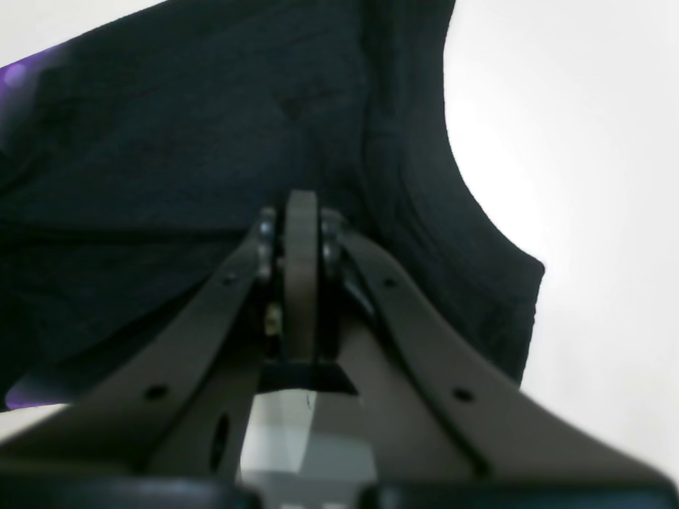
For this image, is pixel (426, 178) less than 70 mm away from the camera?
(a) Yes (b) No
(b) No
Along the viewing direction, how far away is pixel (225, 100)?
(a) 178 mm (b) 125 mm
(a) 178 mm
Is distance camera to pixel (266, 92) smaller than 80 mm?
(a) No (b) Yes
(a) No
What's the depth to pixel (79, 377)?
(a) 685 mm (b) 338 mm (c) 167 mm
(c) 167 mm
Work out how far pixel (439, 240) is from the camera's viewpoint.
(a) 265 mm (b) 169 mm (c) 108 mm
(b) 169 mm
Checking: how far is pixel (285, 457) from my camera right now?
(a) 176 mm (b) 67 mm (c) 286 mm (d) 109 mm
(a) 176 mm
